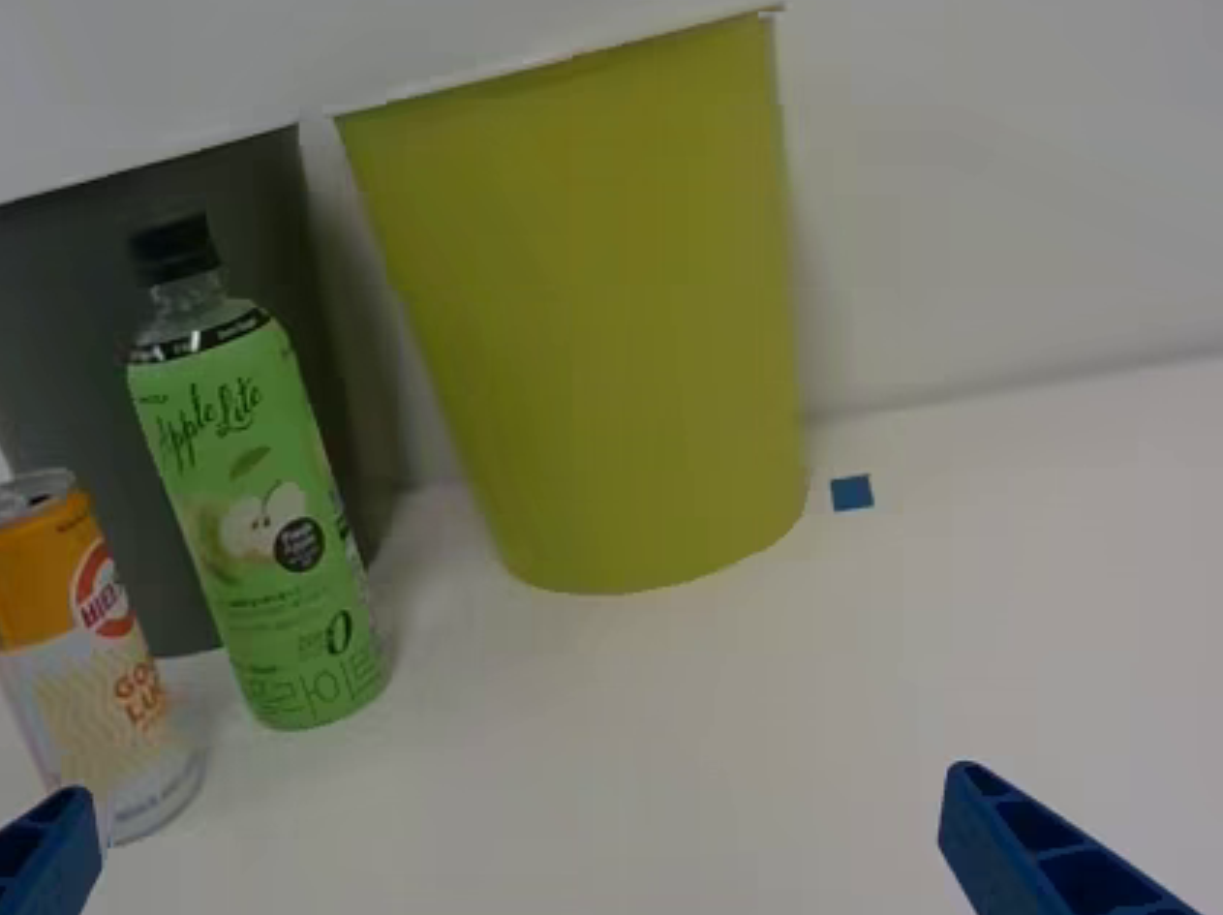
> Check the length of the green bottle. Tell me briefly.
Probably 20.4 cm.
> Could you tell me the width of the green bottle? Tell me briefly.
About 6.2 cm across.
